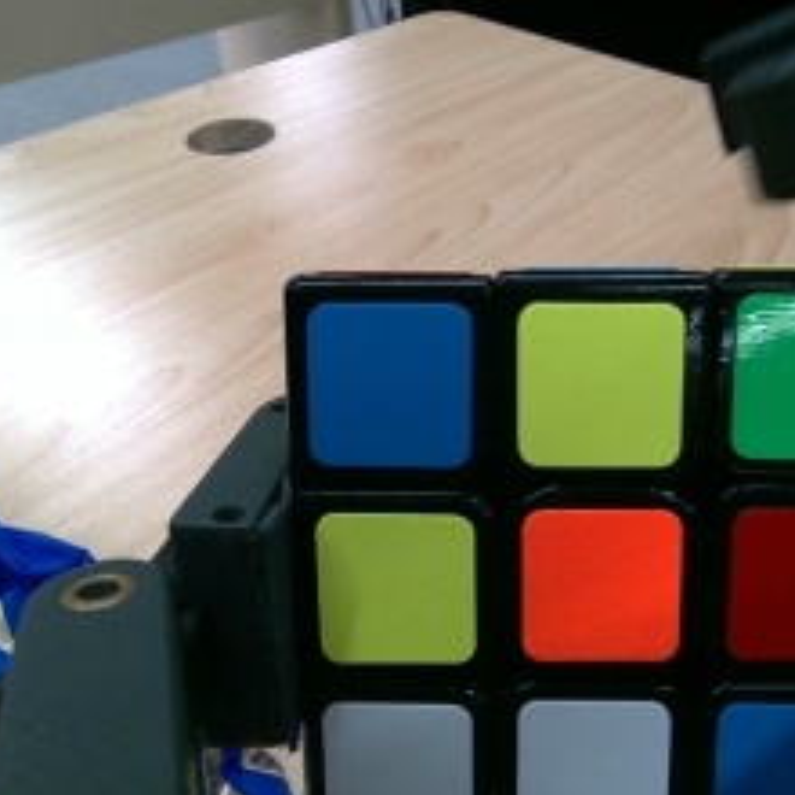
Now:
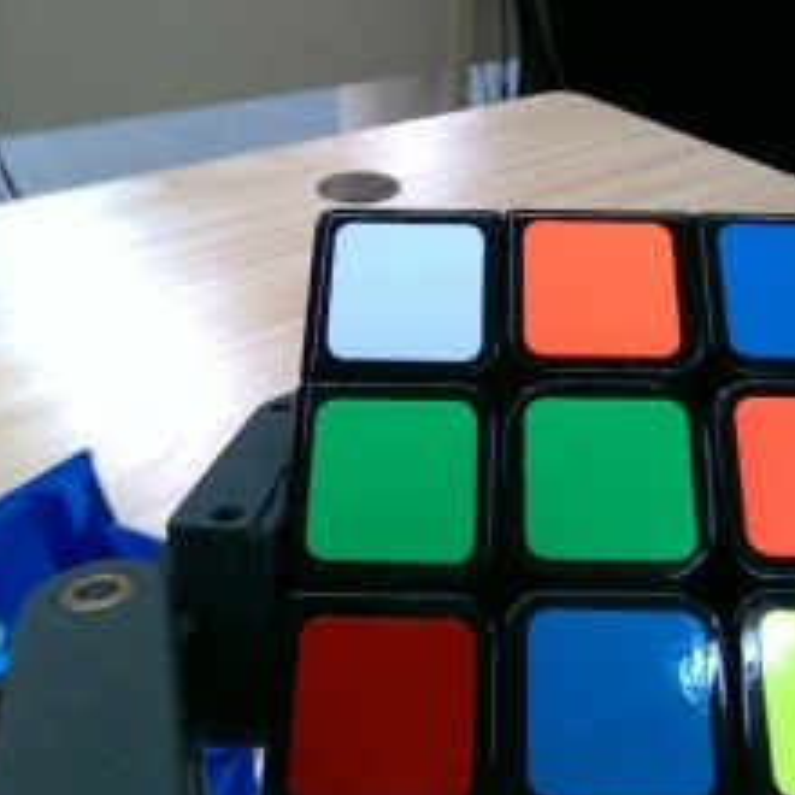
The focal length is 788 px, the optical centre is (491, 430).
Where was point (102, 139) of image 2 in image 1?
out of view
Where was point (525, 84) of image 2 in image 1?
[409, 5]
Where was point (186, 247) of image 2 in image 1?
[50, 220]
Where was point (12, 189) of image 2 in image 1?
out of view
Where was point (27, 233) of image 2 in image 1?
out of view
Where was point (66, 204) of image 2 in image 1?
out of view
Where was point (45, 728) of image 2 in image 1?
on the gripper
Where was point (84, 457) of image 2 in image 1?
out of view
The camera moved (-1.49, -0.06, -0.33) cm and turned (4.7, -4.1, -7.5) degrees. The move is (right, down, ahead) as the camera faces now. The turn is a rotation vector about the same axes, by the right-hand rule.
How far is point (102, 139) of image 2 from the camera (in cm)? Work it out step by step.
In image 1: out of view, so can't triangulate
Estimated depth ≈ 151.3 cm
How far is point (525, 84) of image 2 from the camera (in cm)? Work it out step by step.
In image 1: (409, 5)
Lens distortion: small
With the camera's turn undone = (409, 5) rotated by (-4.7, 4.1, 7.5) degrees = (517, 83)
Disparity in x = 517 - 525 = -8 px, too small to triangulate
Estimated depth ≈ 145.7 cm
